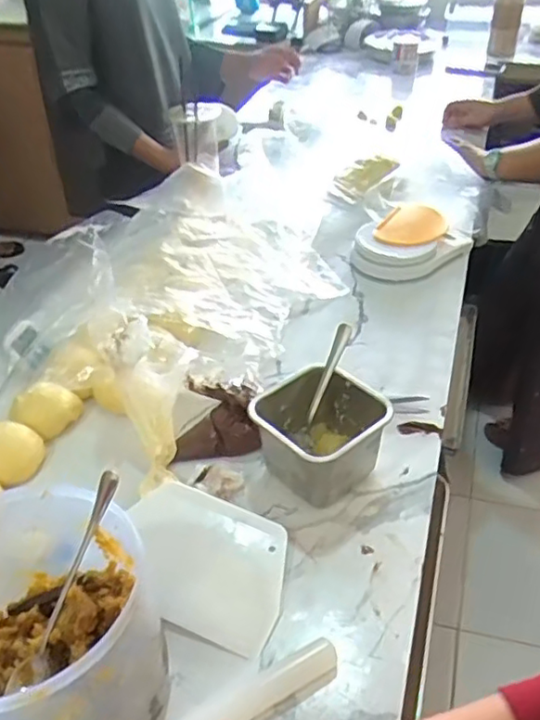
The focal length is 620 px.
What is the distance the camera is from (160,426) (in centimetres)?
68.3

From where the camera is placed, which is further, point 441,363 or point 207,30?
point 207,30

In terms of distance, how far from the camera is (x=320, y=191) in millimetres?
1151

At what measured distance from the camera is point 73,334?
79.3 cm

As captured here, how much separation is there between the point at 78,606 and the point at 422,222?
0.825 meters

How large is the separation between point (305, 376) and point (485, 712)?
38.0cm

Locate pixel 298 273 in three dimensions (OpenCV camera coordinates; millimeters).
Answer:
(46, -132, 983)

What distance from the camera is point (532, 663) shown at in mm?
1307

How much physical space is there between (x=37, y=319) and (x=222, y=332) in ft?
0.766

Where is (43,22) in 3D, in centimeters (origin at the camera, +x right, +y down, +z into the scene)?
(-39.0, -58.1, 119.4)

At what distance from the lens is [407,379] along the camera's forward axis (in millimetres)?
780

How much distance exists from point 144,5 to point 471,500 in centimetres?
135.4

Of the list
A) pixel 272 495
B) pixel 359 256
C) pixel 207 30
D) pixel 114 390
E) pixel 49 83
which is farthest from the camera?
pixel 207 30

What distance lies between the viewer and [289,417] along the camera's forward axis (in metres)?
0.678

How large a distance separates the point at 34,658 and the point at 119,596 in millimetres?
71

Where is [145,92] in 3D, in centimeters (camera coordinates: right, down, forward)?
(-23.6, -51.0, 129.0)

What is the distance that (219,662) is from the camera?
50.6 cm

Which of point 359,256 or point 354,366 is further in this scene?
point 359,256

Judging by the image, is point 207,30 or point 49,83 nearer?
point 49,83

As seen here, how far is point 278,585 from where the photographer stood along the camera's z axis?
1.825ft

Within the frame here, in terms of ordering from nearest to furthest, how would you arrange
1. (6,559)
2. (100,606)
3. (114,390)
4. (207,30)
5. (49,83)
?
(100,606)
(6,559)
(114,390)
(49,83)
(207,30)

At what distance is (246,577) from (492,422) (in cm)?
148.9

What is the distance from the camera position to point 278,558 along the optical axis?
57.5 cm
